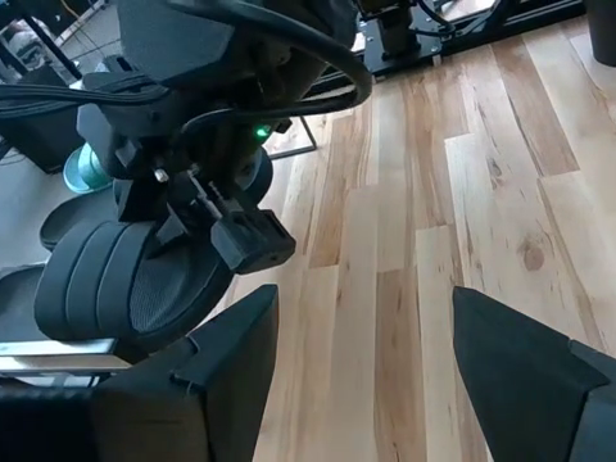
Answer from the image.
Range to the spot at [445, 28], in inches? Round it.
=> Estimated at 26 inches.
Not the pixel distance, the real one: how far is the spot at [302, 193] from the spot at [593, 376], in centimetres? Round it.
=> Somewhere around 55 centimetres.
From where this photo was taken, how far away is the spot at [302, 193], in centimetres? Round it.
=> The depth is 60 centimetres.
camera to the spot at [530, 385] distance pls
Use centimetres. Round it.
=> That's 7 centimetres.
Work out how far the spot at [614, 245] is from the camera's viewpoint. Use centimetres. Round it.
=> It's roughly 36 centimetres from the lens.
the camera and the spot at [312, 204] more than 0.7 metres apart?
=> no
